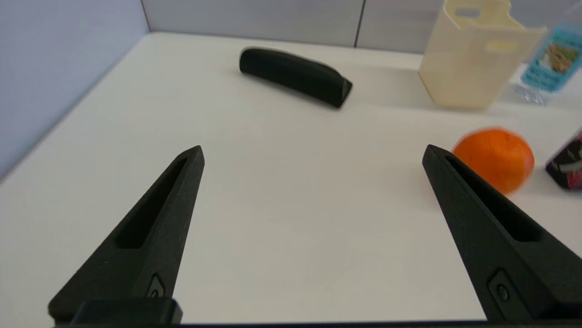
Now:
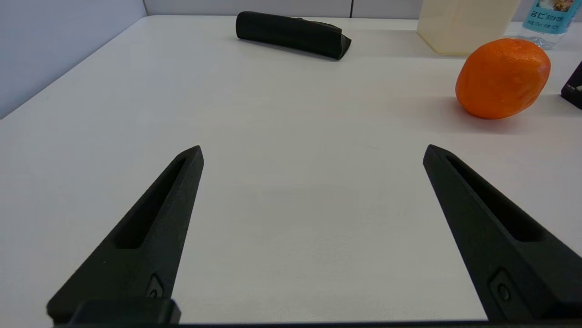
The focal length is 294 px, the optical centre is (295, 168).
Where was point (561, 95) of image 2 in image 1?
[546, 170]
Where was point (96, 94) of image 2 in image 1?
[100, 142]
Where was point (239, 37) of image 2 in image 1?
[241, 71]
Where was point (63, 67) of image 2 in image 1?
[67, 103]
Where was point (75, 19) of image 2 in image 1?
[79, 53]
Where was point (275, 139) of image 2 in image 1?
[273, 211]
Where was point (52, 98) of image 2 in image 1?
[58, 145]
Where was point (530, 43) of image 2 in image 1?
[520, 139]
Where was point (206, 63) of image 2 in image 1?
[208, 105]
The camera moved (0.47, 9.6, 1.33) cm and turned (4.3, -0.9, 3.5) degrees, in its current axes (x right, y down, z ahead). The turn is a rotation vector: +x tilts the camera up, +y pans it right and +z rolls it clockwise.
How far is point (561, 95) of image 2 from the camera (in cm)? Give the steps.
Match in image 1: (546, 170)
Lens distortion: small
With the camera's turn undone = (546, 170) rotated by (-4.3, 0.9, -3.5) degrees = (555, 177)
Parallax in y = 177 - 95 = 82 px
Pixels from centre = 177 - 168 = 9 px
Depth = (focal length * move down - pixels from centre * move ahead) / parallax = (294 * 9.6 - 9 * 1.33) / 82 = (2822.4 - 11.97) / 82 = 2810.43 / 82 = 34.3 cm
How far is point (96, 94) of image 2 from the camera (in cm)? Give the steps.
Match in image 1: (100, 142)
Lens distortion: small
With the camera's turn undone = (100, 142) rotated by (-4.3, 0.9, -3.5) degrees = (106, 176)
Parallax in y = 176 - 94 = 82 px
Pixels from centre = 176 - 168 = 8 px
Depth = (focal length * move down - pixels from centre * move ahead) / parallax = (294 * 9.6 - 8 * 1.33) / 82 = (2822.4 - 10.64) / 82 = 2811.76 / 82 = 34.3 cm
